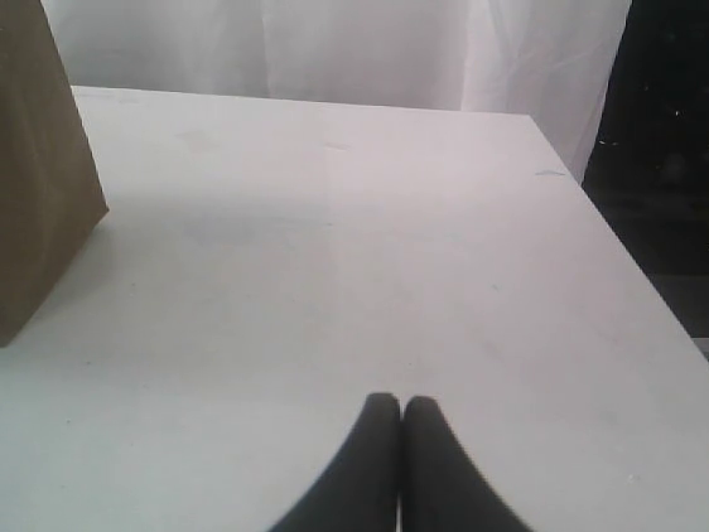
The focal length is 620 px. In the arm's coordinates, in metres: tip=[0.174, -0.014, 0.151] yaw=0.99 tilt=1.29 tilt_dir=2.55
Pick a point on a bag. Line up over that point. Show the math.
Bag: at (39, 164)
Going straight down, the gripper lands: below the picture
Error right in the picture ≈ -0.211 m
Error up in the picture ≈ 0.267 m
Picture right, in the arm's axes = (cos(yaw), sin(yaw)) = (cos(0.99), sin(0.99)) = (0.549, 0.836)
Picture up, in the arm's axes = (-sin(yaw), cos(yaw)) = (-0.836, 0.549)
Move = error right × picture right + error up × picture up = -0.211 × (0.549, 0.836) + 0.267 × (-0.836, 0.549) = (-0.339, -0.030) m
New position = tip + move = (0.174, -0.014) + (-0.339, -0.030) = (-0.165, -0.044) m
Distance to move = √((-0.339)² + (-0.030)²) = 0.340 m
Lined up already (within 0.02 m)? 0.340 ≥ 0.02, so no
